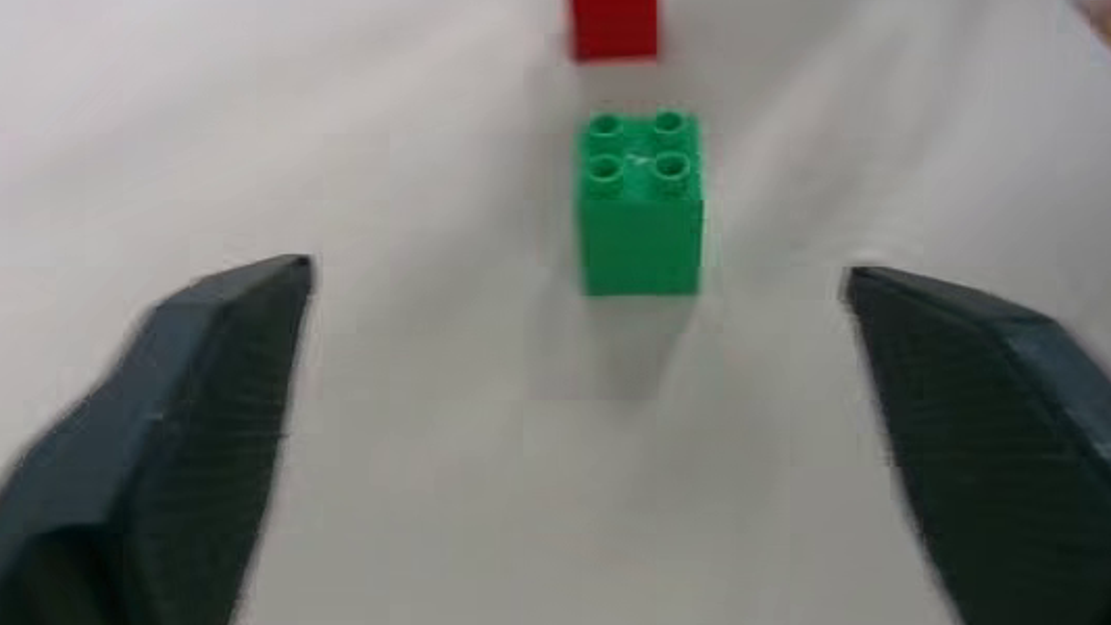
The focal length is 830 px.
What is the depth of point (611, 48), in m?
0.288
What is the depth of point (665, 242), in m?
0.207
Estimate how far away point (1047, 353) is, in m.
0.071
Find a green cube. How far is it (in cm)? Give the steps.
Pixel: (636, 165)
Endpoints: (639, 117), (639, 294)
Apparent size = 294 − 117 = 177 px
Real size ≈ 4.7 cm
Distance = focal length × real size / apparent size = 830 × 4.7 / 177 = 22.0 cm
